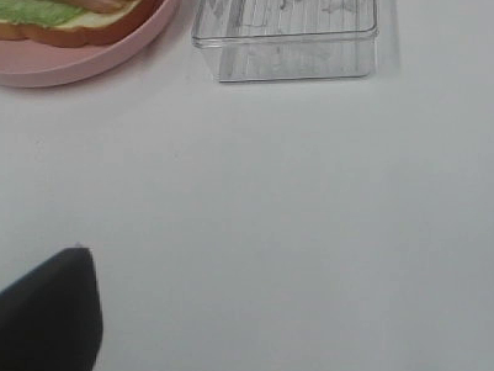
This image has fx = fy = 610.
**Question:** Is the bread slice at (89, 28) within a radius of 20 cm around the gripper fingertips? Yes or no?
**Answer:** No

